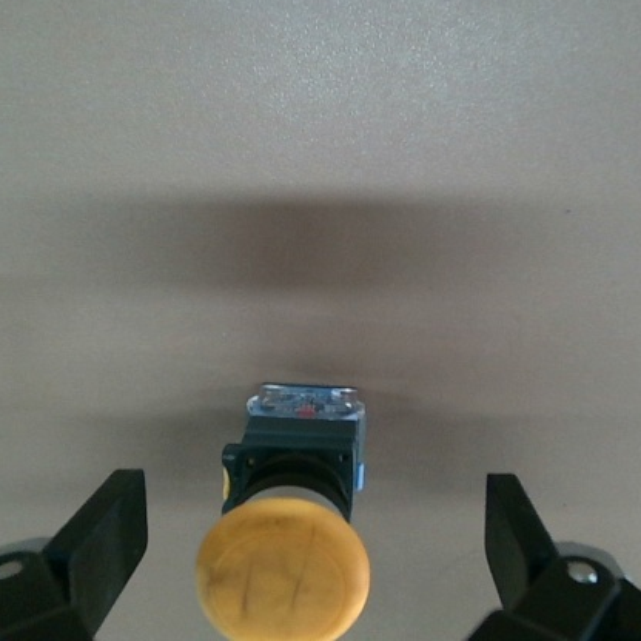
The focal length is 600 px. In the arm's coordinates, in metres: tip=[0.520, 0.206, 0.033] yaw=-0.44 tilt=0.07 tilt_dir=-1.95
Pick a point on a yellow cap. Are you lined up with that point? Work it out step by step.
Yellow cap: pixel (284, 570)
Going straight down, the gripper lands at: (322, 490)
Error right in the image ≈ -0.006 m
Error up in the image ≈ 0.001 m
Image right, in the arm's axes = (cos(yaw), sin(yaw)) = (cos(-0.44), sin(-0.44)) = (0.905, -0.426)
Image up, in the arm's axes = (-sin(yaw), cos(yaw)) = (0.426, 0.905)
Move = error right × image right + error up × image up = -0.006 × (0.905, -0.426) + 0.001 × (0.426, 0.905) = (-0.005, 0.003) m
Target = tip + move = (0.520, 0.206) + (-0.005, 0.003) = (0.515, 0.209) m
Distance to move = √((-0.005)² + 0.003²) = 0.006 m
Lined up (within 0.02 m)? 0.006 < 0.02, so yes
